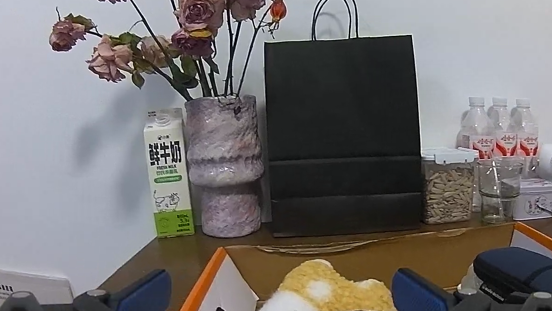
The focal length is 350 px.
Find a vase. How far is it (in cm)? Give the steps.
Pixel: (224, 145)
Edge pixels: (188, 169), (262, 164)
Size in the image = √((262 − 188)² + (169 − 164)²) = 74 px
Actual size ≈ 12.8 cm
Distance = focal length × actual size ÷ size in the image = 350 × 12.8 ÷ 74 = 60.5 cm
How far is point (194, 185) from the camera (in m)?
0.623
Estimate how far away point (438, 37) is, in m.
0.609
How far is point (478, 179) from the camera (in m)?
0.553
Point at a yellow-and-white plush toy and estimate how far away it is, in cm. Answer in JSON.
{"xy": [312, 291], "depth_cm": 26.1}
